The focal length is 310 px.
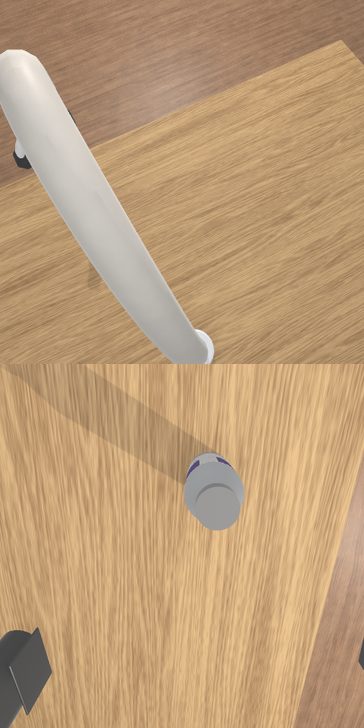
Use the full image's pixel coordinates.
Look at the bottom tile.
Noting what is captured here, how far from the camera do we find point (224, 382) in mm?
299

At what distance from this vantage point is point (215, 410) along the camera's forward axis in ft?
1.015

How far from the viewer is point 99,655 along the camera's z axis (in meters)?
0.434

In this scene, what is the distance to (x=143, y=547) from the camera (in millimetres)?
370

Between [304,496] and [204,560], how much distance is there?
139 millimetres

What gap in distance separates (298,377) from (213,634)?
1.047 ft

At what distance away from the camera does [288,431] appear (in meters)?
0.313

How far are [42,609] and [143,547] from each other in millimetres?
158

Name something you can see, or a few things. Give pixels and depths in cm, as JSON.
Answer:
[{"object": "bottle", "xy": [215, 496], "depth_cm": 19.8}]

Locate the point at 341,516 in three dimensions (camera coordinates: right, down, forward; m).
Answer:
(0.187, -0.034, 0.344)

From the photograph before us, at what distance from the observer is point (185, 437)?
321 mm

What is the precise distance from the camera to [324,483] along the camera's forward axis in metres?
0.331

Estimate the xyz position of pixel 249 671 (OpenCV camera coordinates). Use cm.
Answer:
(9.9, 18.2, 43.6)

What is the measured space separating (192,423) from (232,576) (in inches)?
7.26

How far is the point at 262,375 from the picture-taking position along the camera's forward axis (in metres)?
0.295
